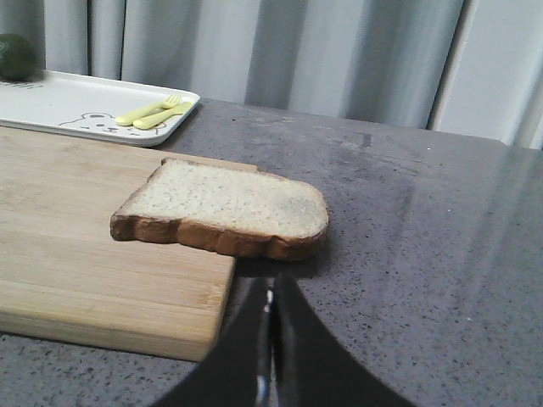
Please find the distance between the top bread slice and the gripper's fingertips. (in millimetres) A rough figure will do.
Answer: 172mm
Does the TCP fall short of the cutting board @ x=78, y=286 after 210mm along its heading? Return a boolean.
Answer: false
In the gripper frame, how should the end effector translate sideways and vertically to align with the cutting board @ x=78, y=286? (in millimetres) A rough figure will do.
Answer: left by 104mm, down by 52mm
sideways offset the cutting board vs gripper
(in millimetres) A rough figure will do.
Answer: left by 104mm
